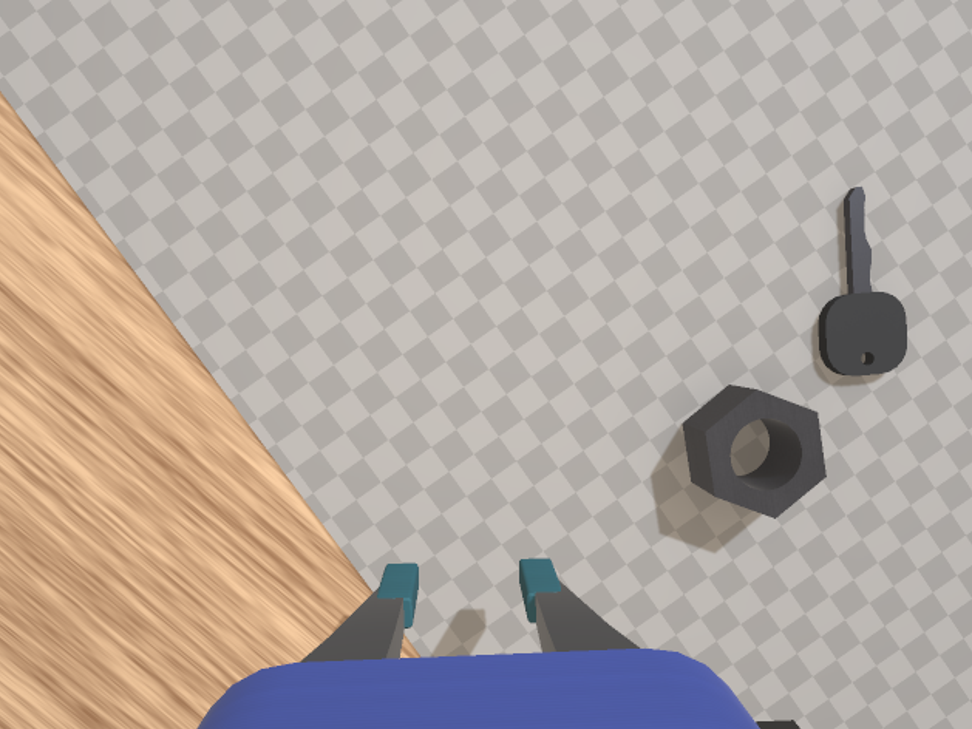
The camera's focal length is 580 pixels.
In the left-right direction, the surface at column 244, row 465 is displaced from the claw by 67 millimeters left.
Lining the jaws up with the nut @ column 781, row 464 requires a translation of 92 millimeters right and 24 millimeters up.
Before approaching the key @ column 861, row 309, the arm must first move 118 millimeters right and 69 millimeters up.
